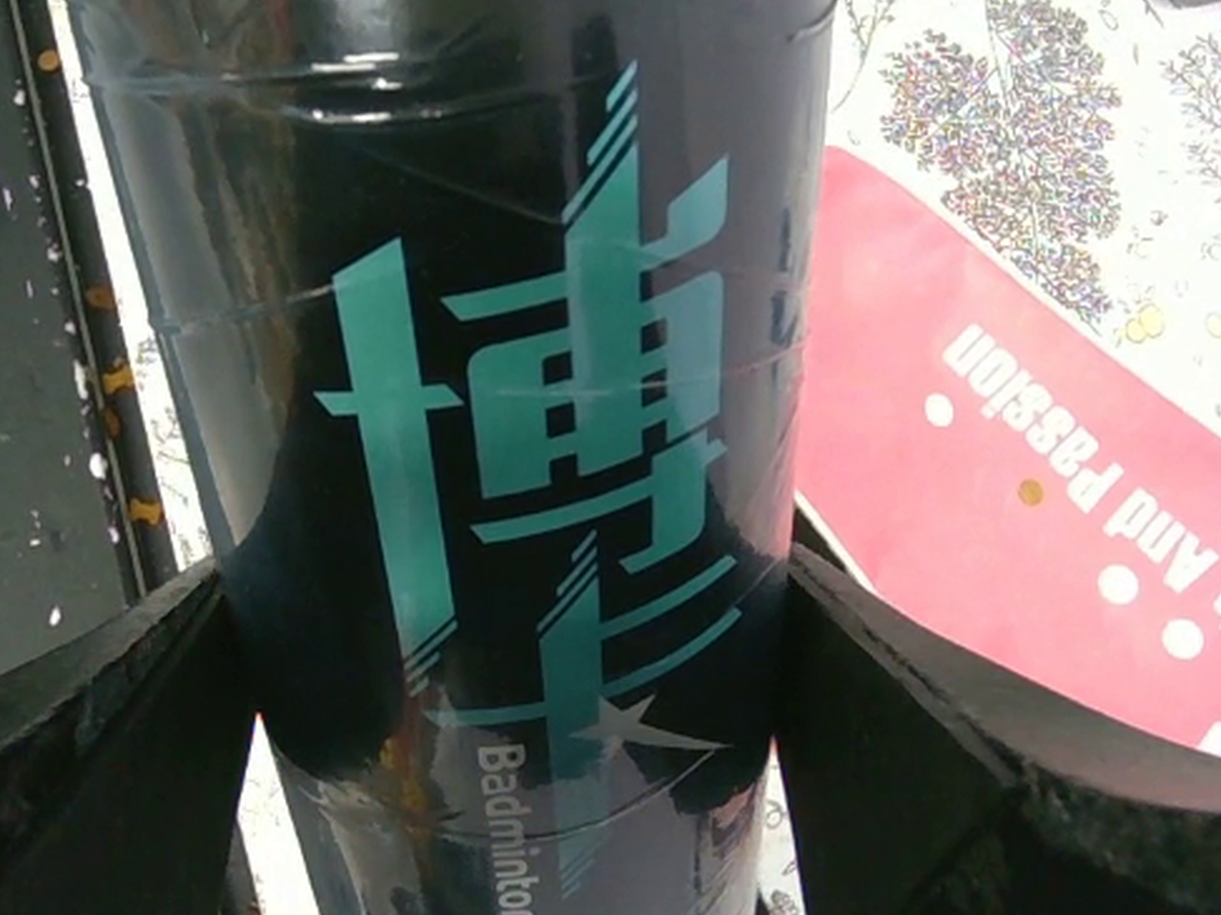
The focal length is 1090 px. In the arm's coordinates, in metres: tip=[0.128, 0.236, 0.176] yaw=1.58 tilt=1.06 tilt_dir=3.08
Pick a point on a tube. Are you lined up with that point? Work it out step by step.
Tube: at (457, 33)
Going straight down, the gripper lands at: (510, 566)
Gap right in the image ≈ -0.014 m
Gap up in the image ≈ 0.030 m
Image right, in the arm's axes = (cos(yaw), sin(yaw)) = (cos(1.58), sin(1.58)) = (-0.009, 1.000)
Image up, in the arm's axes = (-sin(yaw), cos(yaw)) = (-1.000, -0.009)
Move = gap right × image right + gap up × image up = -0.014 × (-0.009, 1.000) + 0.030 × (-1.000, -0.009) = (-0.030, -0.014) m
Goal = tip + move = (0.128, 0.236) + (-0.030, -0.014) = (0.098, 0.222) m
Distance to move = √((-0.030)² + (-0.014)²) = 0.033 m
Lined up (within 0.02 m)? 0.033 ≥ 0.02, so no
